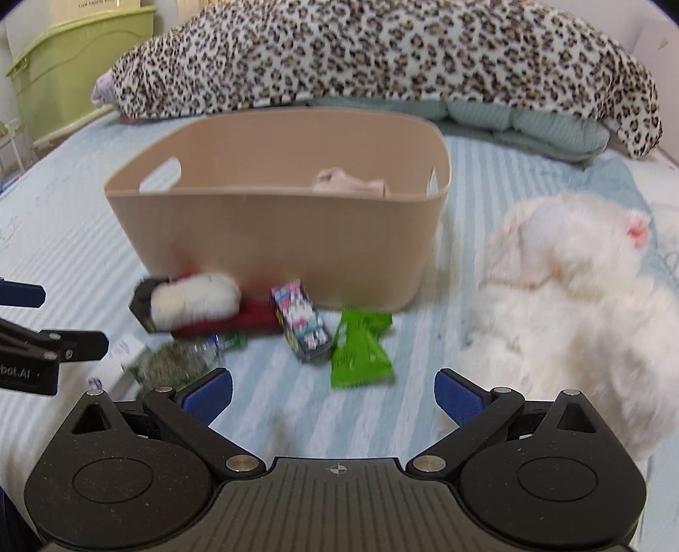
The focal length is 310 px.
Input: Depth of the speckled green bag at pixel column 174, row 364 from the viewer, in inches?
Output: 7.7
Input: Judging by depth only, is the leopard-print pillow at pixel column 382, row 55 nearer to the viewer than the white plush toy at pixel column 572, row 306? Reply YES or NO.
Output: NO
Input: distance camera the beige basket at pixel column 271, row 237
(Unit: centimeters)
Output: 20.4
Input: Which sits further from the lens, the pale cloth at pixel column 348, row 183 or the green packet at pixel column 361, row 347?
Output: pale cloth
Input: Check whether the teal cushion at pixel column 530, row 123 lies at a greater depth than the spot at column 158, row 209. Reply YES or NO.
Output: YES
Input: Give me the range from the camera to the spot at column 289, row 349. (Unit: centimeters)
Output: 23.3
